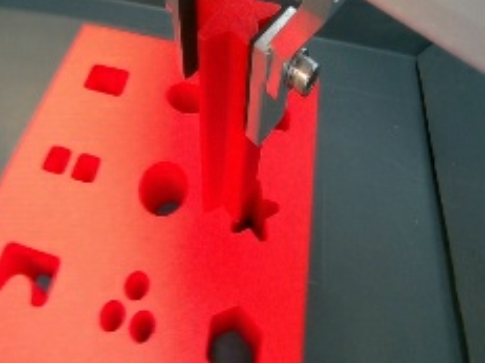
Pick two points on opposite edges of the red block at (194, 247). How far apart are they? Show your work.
True span ≈ 23.0 cm
Edge pixels: (0, 179), (305, 287)
Apparent span = √((305 - 0)² + (287 - 179)²) = 324 px
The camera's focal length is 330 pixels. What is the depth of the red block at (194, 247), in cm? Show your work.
Distance from the camera = focal length × true span / apparent span = 330 × 23.0 / 324 = 23.4 cm
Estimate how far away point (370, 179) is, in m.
0.31
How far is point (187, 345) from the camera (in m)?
0.20
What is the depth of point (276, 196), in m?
0.24
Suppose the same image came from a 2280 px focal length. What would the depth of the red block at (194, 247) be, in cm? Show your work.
Distance from the camera = focal length × true span / apparent span = 2280 × 23.0 / 324 = 161.9 cm
